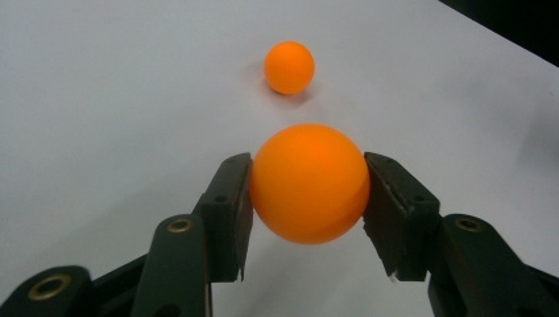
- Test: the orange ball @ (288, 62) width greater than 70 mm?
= no
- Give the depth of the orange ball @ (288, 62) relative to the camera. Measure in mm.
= 210
